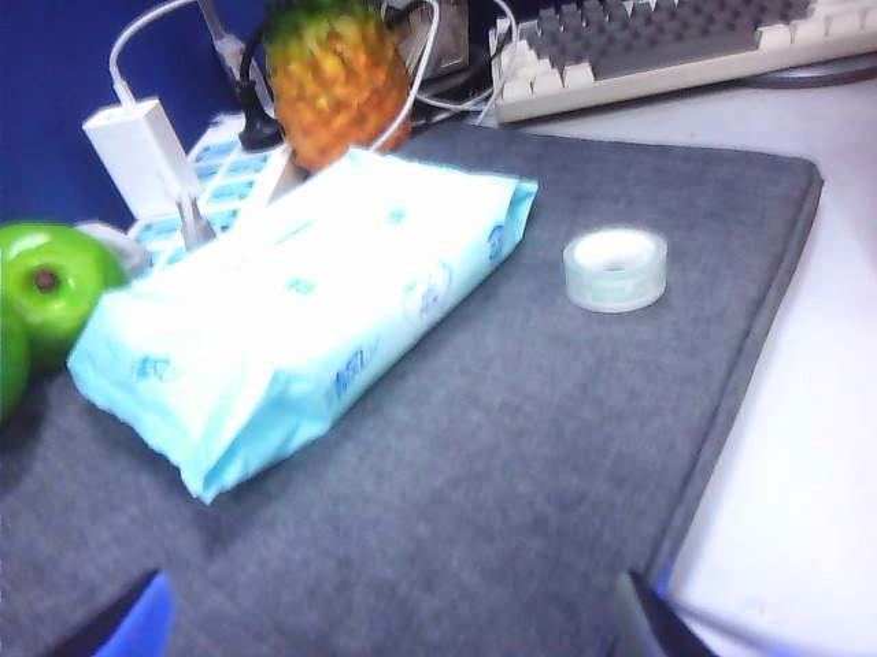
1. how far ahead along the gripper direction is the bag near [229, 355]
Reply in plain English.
Along where the gripper points, the separation between its tips and the bag near [229, 355] is 5.4 inches.
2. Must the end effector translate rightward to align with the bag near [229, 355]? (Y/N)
N
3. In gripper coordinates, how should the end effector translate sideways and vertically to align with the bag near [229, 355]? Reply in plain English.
In the gripper's own frame, pointing the fingers straight at the bag near [229, 355] calls for a shift of 3.0 inches left and 1.8 inches down.
